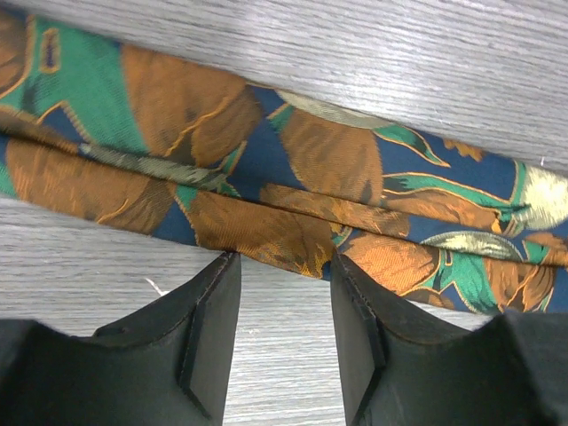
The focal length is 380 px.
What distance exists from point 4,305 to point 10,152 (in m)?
0.060

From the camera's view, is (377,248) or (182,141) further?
(377,248)

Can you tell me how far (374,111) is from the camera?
0.453ft

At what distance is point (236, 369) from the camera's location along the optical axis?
0.581 feet

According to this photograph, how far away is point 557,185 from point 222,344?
15.0 cm

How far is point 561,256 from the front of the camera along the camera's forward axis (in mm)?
170

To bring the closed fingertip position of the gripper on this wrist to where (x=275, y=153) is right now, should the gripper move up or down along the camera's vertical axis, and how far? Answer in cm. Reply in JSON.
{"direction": "up", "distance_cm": 4.0}

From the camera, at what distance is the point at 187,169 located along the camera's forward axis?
13.0 cm

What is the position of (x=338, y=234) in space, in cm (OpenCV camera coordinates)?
(2.1, 0.9, 14.9)

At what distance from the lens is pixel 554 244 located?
0.166m

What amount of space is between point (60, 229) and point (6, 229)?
0.64 inches

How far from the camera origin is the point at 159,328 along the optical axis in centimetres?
7.6

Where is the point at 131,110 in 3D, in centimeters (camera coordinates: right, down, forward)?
(-4.6, -3.1, 11.7)

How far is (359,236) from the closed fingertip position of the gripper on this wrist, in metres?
0.032

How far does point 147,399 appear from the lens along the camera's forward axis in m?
0.058

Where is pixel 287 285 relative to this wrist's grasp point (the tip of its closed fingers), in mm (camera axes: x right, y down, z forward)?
(1, 12, 13)

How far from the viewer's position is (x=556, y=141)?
161mm

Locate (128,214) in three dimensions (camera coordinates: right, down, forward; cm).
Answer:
(-5.3, 0.0, 13.1)

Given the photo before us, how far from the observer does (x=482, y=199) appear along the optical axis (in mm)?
153

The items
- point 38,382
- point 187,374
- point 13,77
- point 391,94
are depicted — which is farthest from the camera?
point 391,94

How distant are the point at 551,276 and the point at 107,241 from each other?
0.624 feet

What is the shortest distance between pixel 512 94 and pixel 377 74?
0.193 ft

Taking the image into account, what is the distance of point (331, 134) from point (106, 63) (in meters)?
0.074

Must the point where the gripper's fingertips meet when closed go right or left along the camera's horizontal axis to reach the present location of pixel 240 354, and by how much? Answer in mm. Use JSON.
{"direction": "left", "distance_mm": 19}

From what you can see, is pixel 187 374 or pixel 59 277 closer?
pixel 187 374

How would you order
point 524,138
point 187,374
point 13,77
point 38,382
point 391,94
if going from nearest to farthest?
point 38,382
point 187,374
point 13,77
point 391,94
point 524,138

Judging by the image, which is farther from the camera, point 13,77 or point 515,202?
point 515,202
